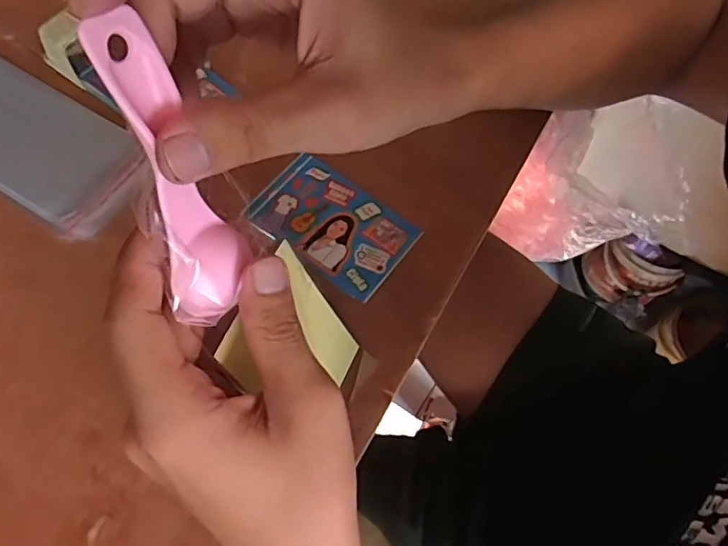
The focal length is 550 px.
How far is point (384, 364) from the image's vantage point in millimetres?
314

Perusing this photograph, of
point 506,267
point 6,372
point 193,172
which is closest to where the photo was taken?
point 193,172

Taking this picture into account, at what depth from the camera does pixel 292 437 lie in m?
0.20

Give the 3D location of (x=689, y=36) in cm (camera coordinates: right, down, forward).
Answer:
(18.7, -13.6, 30.4)

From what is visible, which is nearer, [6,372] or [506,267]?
[6,372]

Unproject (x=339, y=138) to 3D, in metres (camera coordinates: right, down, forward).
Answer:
(-0.008, -0.045, 0.185)

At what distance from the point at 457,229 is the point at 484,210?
0.077ft

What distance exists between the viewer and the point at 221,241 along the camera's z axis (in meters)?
0.21

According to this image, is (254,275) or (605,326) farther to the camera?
(605,326)

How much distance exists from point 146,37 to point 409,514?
0.44 m

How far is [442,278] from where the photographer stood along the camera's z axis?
1.116 feet

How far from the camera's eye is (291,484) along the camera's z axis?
0.20m

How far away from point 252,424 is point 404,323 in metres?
0.15

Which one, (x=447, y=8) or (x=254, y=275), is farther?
(x=447, y=8)

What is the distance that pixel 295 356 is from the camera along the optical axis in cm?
20.7

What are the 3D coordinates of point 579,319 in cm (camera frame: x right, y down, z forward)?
(19.6, 4.2, 48.8)

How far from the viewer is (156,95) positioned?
0.17 m

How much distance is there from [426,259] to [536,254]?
39.2cm

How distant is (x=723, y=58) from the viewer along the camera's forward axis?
1.016 ft

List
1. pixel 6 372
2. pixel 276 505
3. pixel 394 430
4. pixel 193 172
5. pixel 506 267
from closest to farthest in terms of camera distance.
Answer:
pixel 193 172, pixel 276 505, pixel 6 372, pixel 506 267, pixel 394 430

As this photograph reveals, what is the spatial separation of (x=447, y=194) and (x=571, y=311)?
7.98 inches

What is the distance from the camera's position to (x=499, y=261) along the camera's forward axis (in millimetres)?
488

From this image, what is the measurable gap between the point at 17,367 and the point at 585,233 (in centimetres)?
49.2
